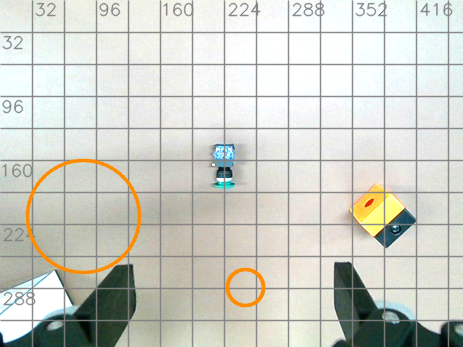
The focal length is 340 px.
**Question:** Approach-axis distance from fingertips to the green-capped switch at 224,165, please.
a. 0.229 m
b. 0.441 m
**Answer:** b

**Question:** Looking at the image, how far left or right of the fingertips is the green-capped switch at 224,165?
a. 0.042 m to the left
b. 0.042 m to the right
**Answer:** a

